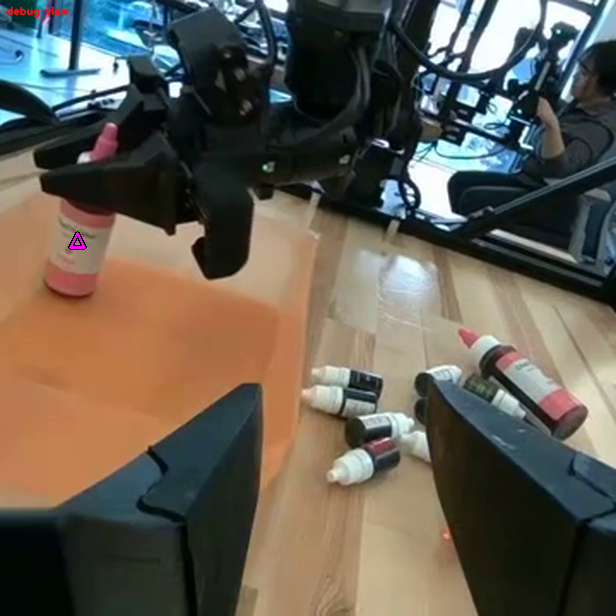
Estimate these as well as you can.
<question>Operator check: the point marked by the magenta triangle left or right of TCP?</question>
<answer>left</answer>
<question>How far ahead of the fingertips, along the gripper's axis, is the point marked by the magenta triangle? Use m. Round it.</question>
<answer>Roughly 0.25 metres.</answer>
